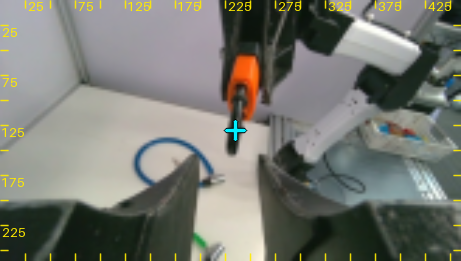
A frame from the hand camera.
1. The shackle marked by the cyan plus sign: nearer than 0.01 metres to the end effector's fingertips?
No
